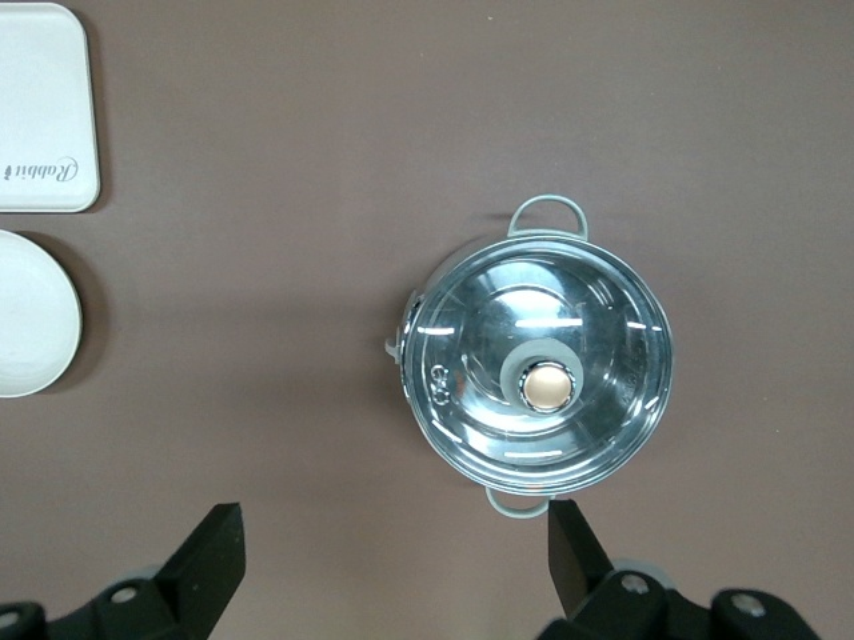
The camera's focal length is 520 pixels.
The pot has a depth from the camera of 18 inches.
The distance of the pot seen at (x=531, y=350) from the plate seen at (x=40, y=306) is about 23 inches.
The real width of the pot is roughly 10 inches.
